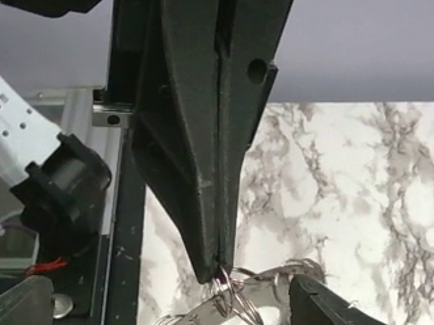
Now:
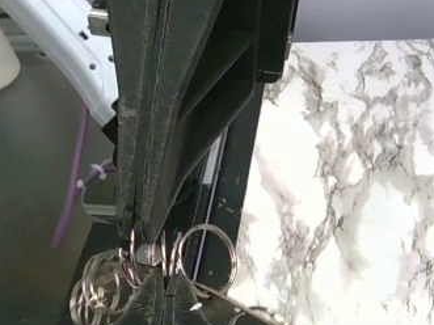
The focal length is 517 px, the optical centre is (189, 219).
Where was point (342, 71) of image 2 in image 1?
hidden
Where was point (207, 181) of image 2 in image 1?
[106, 232]
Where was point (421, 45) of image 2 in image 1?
[277, 107]
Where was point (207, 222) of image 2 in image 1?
[109, 269]
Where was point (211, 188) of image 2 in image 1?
[109, 237]
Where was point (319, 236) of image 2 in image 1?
hidden
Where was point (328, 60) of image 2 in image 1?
hidden
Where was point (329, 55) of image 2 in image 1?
hidden
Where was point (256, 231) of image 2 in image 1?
[156, 275]
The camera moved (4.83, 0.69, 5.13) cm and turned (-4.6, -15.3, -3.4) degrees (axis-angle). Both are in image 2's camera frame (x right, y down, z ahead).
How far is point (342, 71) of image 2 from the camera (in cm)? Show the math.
Match in image 1: hidden, so can't triangulate
Estimated depth: about 63.6 cm
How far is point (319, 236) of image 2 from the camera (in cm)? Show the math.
Match in image 1: hidden, so can't triangulate
Estimated depth: about 51.4 cm
